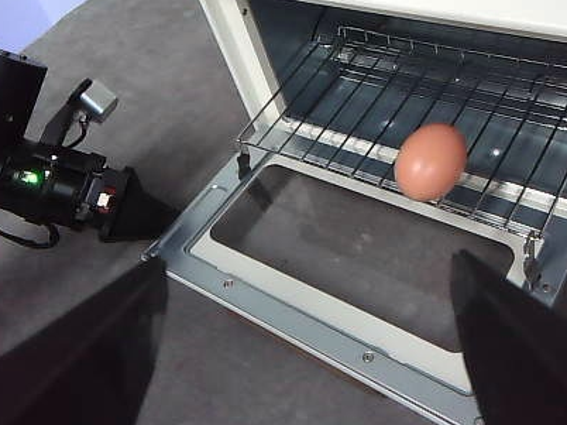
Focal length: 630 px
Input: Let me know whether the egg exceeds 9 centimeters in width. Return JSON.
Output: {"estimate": false}
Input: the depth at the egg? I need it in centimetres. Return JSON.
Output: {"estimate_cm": 42.0}
